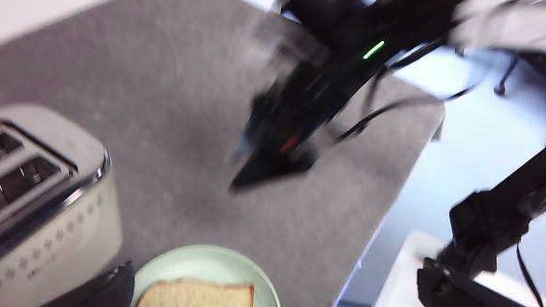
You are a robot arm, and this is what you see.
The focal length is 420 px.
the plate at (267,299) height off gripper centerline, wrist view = 26 centimetres down
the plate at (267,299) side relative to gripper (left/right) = left
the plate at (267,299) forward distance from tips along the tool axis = 36 centimetres
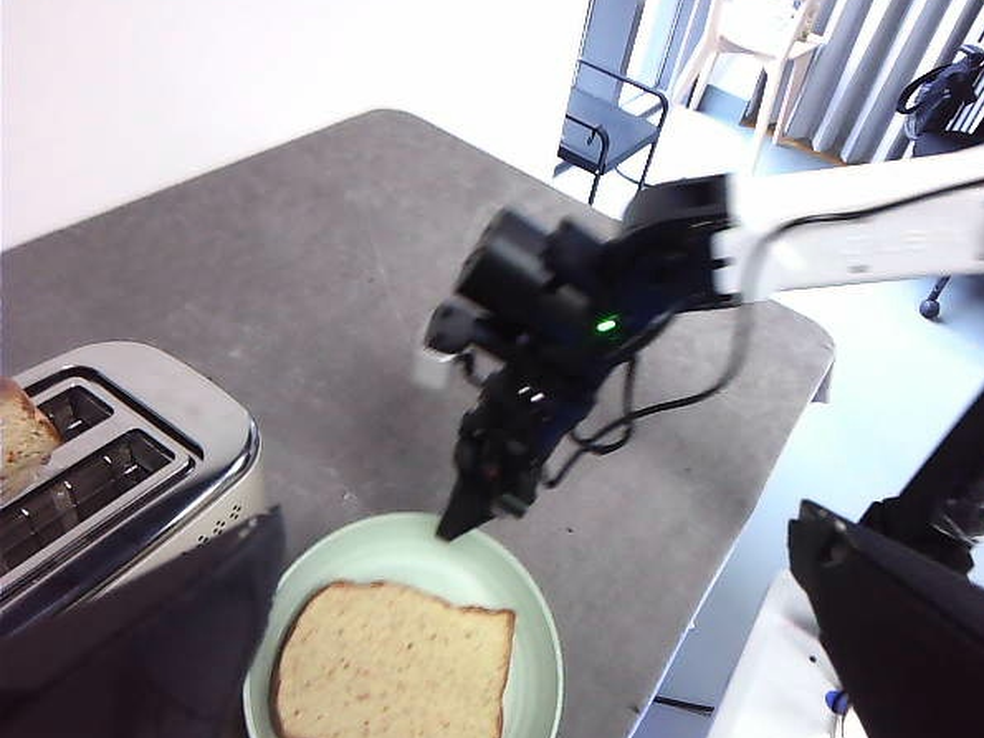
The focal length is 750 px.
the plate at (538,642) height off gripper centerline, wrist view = 29 centimetres down
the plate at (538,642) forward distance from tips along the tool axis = 32 centimetres
